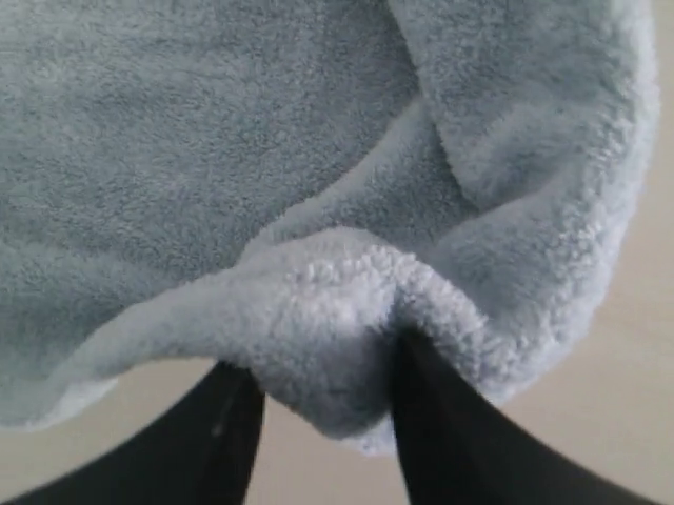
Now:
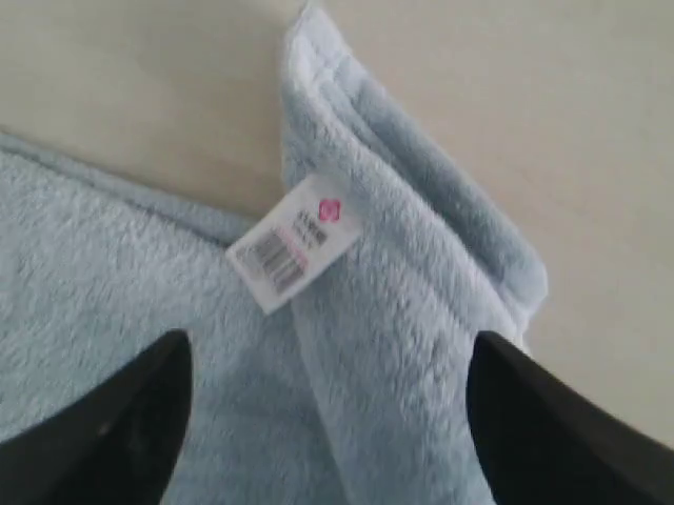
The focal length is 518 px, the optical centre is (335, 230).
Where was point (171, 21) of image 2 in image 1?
out of view
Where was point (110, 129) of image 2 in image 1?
out of view
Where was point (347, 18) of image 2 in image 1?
out of view
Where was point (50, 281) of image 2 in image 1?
out of view
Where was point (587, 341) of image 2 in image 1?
out of view
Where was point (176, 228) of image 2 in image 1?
out of view
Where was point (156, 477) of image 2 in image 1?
on the gripper
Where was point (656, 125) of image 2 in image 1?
out of view
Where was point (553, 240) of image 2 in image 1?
out of view
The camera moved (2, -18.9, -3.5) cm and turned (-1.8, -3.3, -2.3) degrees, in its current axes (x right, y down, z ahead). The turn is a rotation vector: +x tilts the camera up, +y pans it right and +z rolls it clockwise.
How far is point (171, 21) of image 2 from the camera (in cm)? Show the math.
Match in image 1: out of view, so can't triangulate
Depth ≈ 23.1 cm
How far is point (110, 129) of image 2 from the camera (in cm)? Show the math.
Match in image 1: out of view, so can't triangulate
Depth ≈ 23.7 cm
